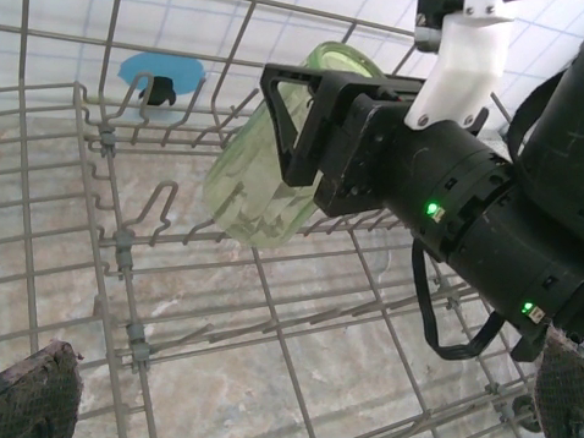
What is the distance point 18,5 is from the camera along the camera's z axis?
1.297 feet

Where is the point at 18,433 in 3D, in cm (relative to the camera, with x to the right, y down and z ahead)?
(-4.4, 3.4, 7.8)

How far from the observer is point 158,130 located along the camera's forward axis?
496 millimetres

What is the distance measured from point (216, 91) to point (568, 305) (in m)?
0.41

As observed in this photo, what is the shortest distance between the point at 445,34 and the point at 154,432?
307 millimetres

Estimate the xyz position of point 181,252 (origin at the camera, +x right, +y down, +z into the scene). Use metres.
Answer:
(-0.097, 0.029, 0.425)

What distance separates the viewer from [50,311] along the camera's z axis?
1.159 feet

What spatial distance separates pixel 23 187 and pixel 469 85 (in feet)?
1.05

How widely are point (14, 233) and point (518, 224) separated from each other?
35.3 cm

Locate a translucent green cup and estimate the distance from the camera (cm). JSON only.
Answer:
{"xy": [262, 181], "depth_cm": 31.4}

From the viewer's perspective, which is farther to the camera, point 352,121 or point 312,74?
point 312,74

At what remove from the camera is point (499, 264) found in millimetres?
194

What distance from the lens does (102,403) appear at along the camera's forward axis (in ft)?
1.10

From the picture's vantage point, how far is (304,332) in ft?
1.41

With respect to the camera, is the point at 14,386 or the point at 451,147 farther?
the point at 451,147

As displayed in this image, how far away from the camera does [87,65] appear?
0.47 metres

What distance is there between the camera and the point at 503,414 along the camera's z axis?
1.530 ft

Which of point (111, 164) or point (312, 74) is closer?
point (312, 74)
